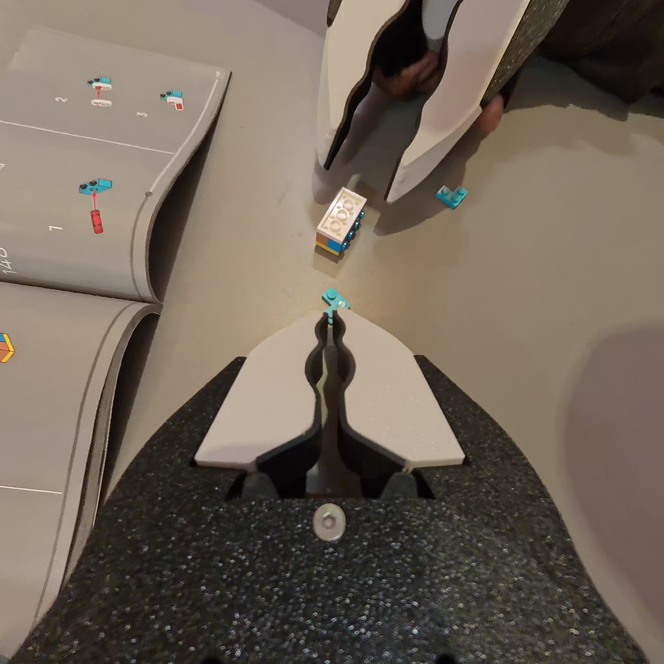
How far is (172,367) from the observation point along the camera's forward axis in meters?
0.144

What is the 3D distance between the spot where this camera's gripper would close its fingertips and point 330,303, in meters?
0.018

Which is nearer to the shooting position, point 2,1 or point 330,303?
point 330,303

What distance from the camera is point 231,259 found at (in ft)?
0.533

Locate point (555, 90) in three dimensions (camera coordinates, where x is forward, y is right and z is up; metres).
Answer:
(0.231, 0.185, 0.200)

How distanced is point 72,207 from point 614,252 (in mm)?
325

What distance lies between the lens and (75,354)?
117 mm

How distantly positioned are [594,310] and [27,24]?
42.0 centimetres

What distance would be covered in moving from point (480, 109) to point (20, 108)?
0.245 m

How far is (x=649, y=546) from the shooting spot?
148mm

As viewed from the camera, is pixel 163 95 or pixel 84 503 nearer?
pixel 84 503

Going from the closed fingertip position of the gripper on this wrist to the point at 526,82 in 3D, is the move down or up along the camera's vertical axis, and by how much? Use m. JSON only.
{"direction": "up", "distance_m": 0.197}

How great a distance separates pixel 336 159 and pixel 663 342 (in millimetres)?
247

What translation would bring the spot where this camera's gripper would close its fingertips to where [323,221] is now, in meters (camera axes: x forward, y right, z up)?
(0.011, -0.004, 0.052)

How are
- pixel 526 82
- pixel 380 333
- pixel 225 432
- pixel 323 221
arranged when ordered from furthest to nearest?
pixel 526 82 → pixel 323 221 → pixel 380 333 → pixel 225 432

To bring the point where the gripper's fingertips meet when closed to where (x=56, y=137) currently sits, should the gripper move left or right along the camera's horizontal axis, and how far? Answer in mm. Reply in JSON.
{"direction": "left", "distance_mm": 144}

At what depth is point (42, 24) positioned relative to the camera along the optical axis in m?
0.187

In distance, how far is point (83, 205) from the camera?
0.128 metres

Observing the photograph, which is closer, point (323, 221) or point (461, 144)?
point (323, 221)

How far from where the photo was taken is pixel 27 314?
121mm

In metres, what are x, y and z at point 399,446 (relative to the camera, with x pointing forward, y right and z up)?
(0.067, 0.016, -0.028)

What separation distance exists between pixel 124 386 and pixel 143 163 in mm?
116

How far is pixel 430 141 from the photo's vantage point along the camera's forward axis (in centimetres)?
13.7

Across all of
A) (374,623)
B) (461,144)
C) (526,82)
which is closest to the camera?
(374,623)

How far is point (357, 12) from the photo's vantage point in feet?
0.415

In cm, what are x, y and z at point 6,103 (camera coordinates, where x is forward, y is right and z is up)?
(15.6, -18.2, 12.8)

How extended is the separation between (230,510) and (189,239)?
155mm
